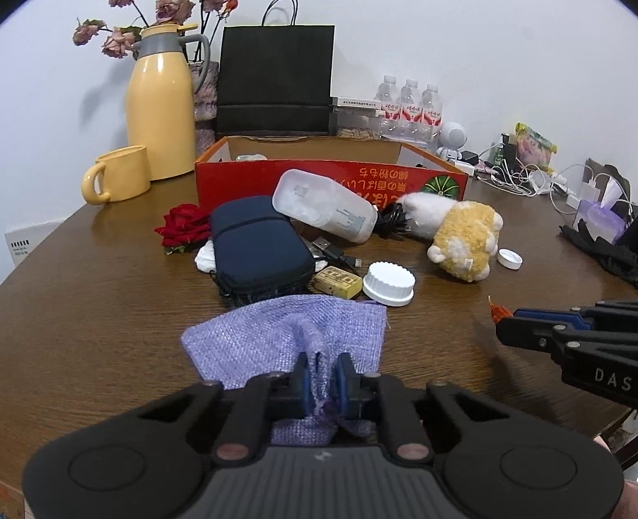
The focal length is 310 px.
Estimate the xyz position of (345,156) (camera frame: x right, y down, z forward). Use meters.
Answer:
(0.048, -0.189, 0.543)

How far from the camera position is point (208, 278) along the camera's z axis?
0.245 meters

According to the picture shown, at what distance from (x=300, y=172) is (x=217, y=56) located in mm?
614

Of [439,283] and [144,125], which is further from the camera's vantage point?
[144,125]

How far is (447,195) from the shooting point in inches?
14.19

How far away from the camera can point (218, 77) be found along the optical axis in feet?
1.952

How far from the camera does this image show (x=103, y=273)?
0.806 ft

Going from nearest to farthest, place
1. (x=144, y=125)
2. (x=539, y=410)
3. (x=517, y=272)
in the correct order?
(x=539, y=410)
(x=517, y=272)
(x=144, y=125)

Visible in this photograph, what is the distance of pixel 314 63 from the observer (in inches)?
22.96

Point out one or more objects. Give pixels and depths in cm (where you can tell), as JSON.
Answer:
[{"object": "yellow block", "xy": [338, 283], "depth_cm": 22.4}, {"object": "navy zip case", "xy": [257, 247], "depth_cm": 22.4}, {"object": "white screw cap", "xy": [388, 284], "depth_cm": 22.1}, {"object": "wooden table", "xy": [96, 321], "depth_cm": 18.8}, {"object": "red cardboard box", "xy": [333, 173]}]

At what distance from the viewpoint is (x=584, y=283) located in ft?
0.924

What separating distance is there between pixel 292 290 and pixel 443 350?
0.113 metres

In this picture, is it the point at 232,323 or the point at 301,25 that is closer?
the point at 232,323

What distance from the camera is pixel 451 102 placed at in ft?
2.459

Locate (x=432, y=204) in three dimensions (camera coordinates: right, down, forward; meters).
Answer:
(0.118, -0.059, 0.302)

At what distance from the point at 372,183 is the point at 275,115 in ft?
1.354

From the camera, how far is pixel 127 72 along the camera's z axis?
60.1cm

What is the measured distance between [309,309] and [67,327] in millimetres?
196
